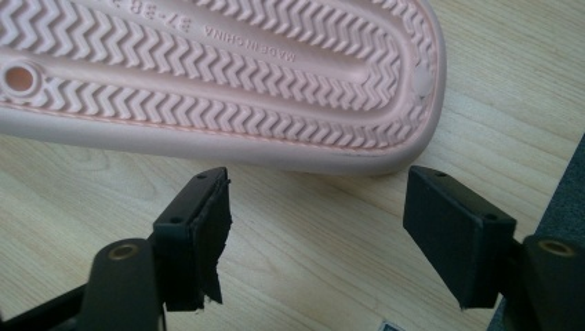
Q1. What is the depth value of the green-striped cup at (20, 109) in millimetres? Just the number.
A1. Not visible

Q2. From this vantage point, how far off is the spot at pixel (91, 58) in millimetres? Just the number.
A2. 102

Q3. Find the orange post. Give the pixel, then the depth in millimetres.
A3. No orange post visible

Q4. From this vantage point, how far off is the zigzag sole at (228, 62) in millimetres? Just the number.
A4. 114

